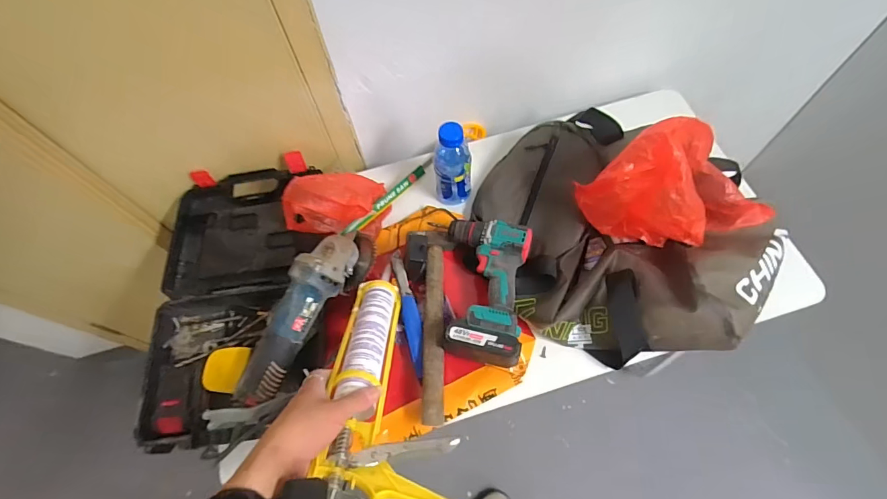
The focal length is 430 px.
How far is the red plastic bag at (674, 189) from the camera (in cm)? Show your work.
Edges: (590, 224), (713, 131)
True size ≈ 22.0 cm
Apparent size = √((713 - 590)² + (224 - 131)²) = 154 px
Distance from the camera = focal length · true size / apparent size = 430 · 22.0 / 154 = 61.4 cm
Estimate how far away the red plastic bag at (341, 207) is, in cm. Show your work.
Edges: (281, 200), (390, 207)
True size ≈ 19.1 cm
Apparent size = √((390 - 281)² + (207 - 200)²) = 109 px
Distance from the camera = focal length · true size / apparent size = 430 · 19.1 / 109 = 75.3 cm
